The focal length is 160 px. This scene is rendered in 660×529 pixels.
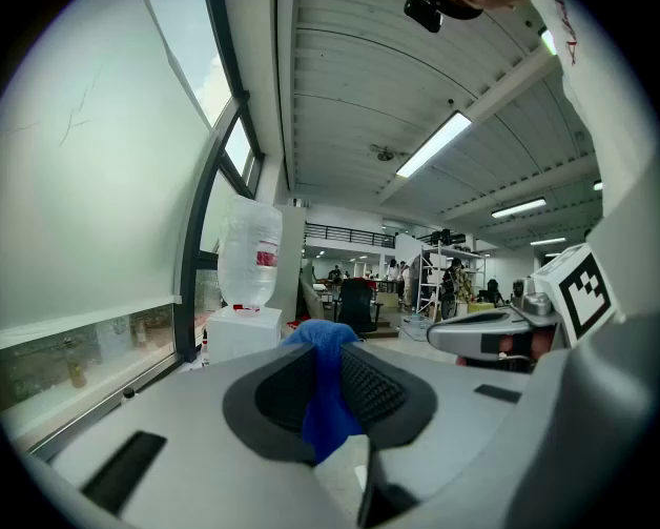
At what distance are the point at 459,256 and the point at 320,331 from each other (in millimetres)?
4662

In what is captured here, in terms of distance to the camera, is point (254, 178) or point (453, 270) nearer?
point (254, 178)

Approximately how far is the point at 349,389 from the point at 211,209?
1.580 meters

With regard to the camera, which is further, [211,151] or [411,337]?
[411,337]

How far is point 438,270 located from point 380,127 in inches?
115.36

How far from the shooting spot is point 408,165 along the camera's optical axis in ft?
5.728

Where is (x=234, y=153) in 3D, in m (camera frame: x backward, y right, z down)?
(-1.257, -0.955, -1.130)

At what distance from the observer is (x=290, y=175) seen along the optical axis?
8.334ft

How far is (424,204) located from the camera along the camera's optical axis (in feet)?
10.963

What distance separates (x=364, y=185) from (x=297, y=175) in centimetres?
132.9

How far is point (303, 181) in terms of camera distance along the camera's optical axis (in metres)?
2.990

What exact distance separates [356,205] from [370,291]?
194.4 centimetres

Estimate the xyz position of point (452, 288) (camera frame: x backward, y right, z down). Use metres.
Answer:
(-2.280, 2.066, 0.406)

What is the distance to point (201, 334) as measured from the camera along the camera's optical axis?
102.8 centimetres

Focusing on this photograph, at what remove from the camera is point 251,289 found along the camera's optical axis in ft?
1.830

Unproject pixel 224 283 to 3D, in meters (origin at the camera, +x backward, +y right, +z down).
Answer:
(-0.517, -0.389, 0.070)

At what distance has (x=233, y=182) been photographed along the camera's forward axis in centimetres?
127.7

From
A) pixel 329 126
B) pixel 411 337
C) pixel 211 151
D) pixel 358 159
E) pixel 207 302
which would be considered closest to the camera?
pixel 211 151

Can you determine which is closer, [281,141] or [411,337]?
[281,141]

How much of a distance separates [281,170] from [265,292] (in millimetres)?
2034

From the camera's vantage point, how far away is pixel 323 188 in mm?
3206

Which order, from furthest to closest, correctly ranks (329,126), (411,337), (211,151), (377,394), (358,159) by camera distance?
1. (411,337)
2. (358,159)
3. (329,126)
4. (211,151)
5. (377,394)

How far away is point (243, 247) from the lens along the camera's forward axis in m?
0.542
